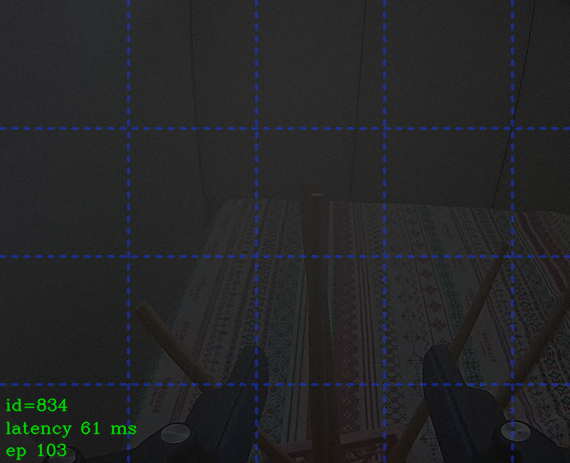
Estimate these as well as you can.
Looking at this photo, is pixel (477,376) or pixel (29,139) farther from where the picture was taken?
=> pixel (29,139)
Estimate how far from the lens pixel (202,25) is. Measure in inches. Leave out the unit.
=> 33.3
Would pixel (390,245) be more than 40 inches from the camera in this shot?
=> Nope
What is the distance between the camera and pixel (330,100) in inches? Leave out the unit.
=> 36.1
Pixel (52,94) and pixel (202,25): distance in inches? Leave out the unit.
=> 21.0
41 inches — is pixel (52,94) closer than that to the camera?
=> Yep
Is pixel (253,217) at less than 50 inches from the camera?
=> Yep
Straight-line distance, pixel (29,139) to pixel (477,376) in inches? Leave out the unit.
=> 21.6
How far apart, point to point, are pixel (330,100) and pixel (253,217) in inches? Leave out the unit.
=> 18.8
